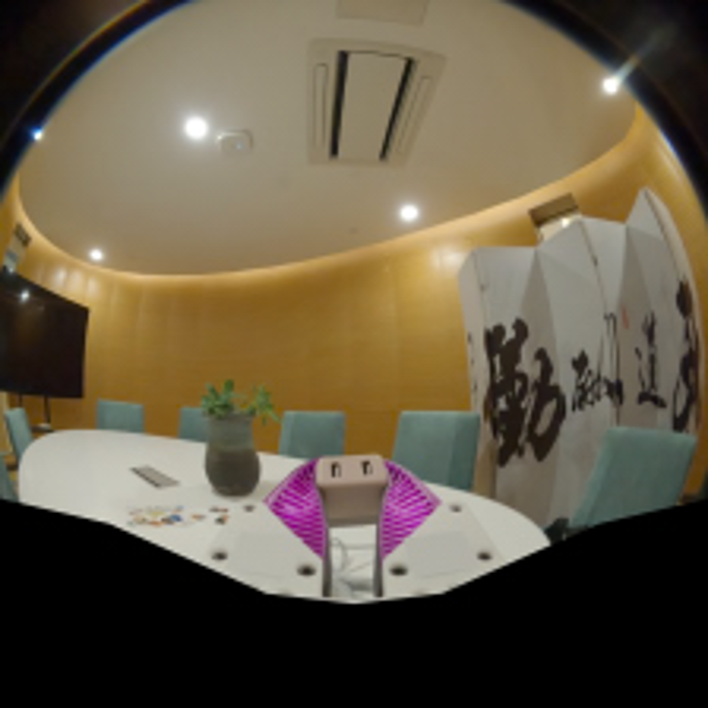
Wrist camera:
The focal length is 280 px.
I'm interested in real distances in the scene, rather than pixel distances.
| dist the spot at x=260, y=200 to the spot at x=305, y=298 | 1.5 m |
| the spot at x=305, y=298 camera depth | 3.3 m |
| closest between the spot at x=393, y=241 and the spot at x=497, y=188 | the spot at x=497, y=188 |
